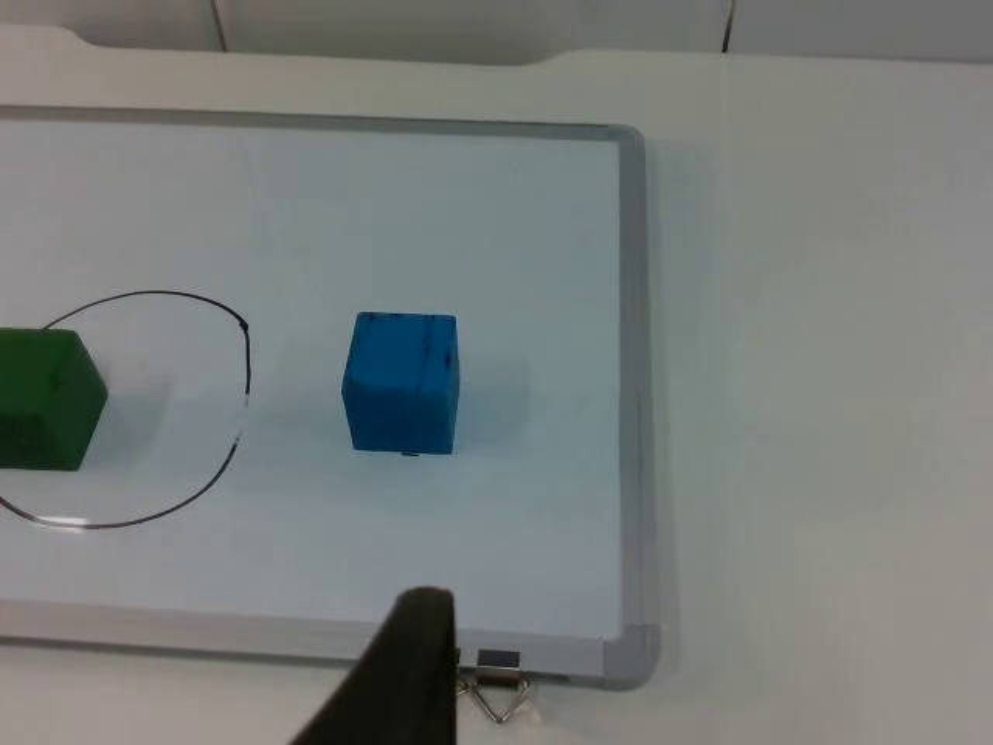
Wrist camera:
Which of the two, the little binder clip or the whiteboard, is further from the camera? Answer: The whiteboard
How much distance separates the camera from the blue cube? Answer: 0.436 m
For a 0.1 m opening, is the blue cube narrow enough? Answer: Yep
